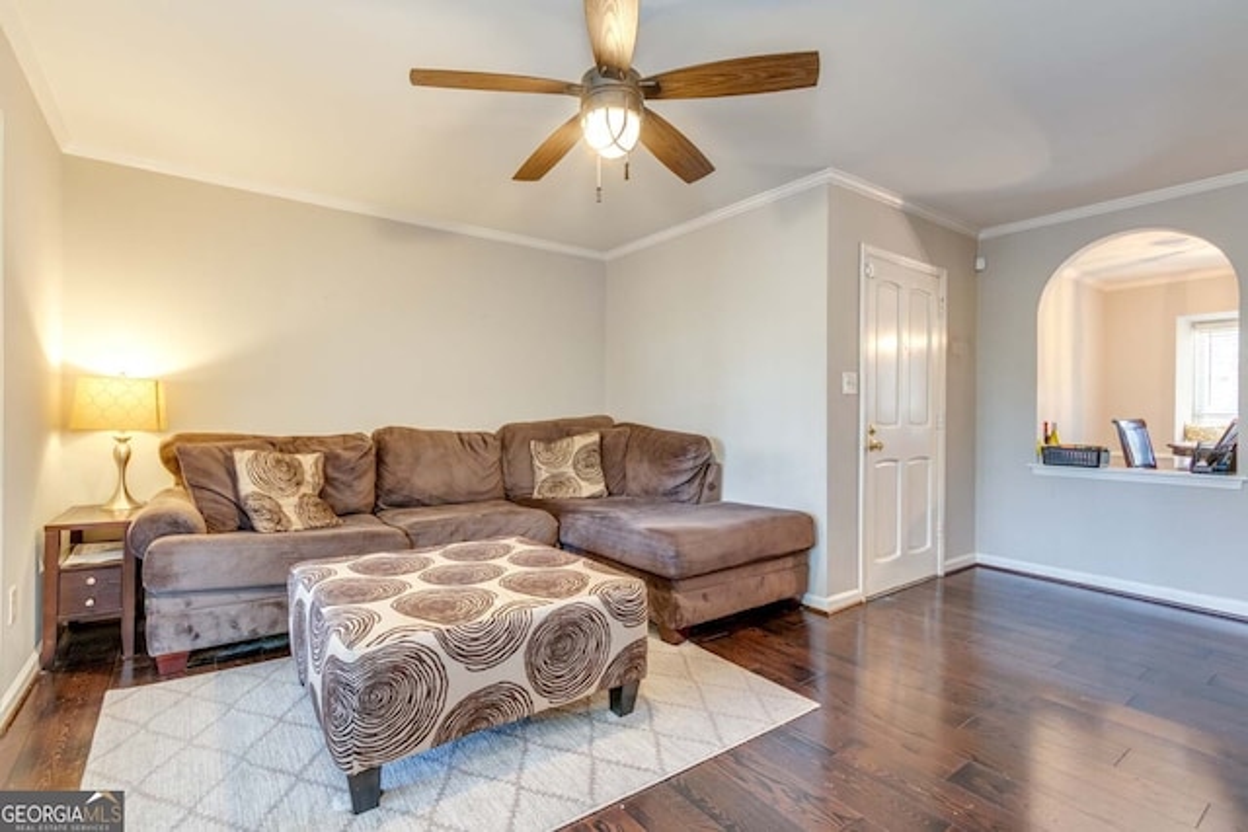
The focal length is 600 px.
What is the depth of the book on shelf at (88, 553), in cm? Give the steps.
Opposite edges: (62, 560), (123, 556)
Actual size ≈ 27.7 cm
Size in the image = √((123 - 62)² + (560 - 556)²) = 61 px
Depth = focal length × actual size / size in the image = 600 × 27.7 / 61 = 272.5 cm
